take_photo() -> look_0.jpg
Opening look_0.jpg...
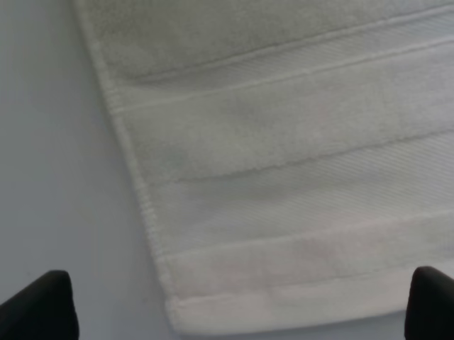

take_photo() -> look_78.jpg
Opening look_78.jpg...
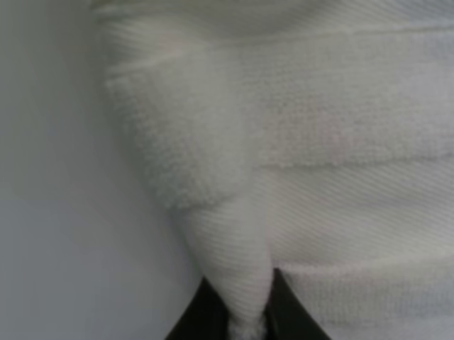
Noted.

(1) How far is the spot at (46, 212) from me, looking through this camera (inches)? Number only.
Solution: 4.4
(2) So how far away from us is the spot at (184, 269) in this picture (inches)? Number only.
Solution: 4.8
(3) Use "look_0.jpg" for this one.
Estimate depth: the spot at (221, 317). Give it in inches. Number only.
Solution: 7.6
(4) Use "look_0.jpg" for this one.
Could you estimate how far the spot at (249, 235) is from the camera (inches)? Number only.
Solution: 7.0
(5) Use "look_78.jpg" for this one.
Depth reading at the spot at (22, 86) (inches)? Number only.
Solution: 3.9
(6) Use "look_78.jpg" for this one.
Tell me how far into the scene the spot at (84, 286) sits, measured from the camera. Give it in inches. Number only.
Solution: 4.8
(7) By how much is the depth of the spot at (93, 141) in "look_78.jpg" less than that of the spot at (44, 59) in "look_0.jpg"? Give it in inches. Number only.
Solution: 2.0
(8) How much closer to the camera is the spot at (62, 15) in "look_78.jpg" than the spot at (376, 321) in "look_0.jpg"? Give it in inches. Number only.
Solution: 3.9
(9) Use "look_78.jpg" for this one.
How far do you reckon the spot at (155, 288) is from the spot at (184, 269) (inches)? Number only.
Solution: 0.4
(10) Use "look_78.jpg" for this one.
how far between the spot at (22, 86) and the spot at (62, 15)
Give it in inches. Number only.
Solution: 0.7
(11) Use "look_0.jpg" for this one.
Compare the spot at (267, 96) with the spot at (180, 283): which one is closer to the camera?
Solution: spot at (267, 96)
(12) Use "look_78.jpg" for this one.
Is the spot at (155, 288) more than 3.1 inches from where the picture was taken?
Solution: yes
